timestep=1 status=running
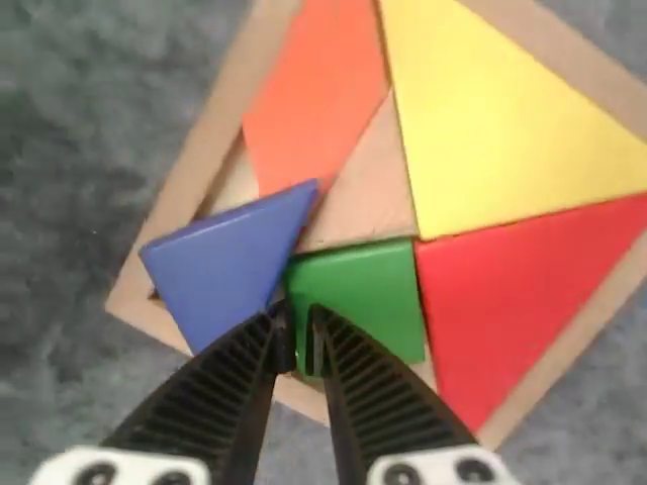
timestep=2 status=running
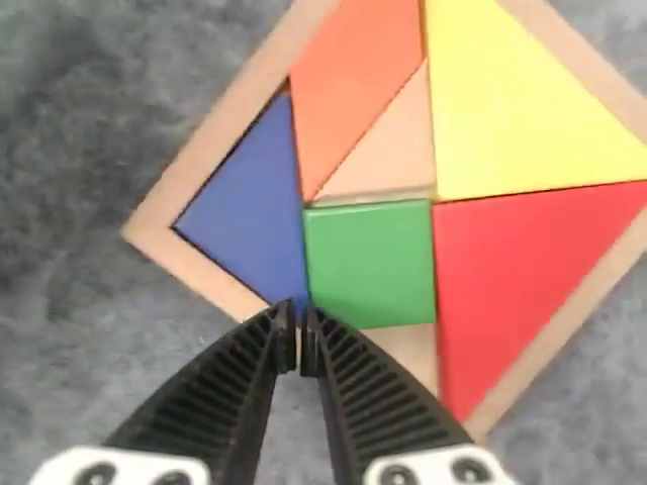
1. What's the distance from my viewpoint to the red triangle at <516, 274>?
about 12.9 cm
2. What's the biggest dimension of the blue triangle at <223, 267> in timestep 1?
about 4.0 cm
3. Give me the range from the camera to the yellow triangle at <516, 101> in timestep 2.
about 12.4 cm
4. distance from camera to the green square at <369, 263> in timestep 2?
about 12.5 cm
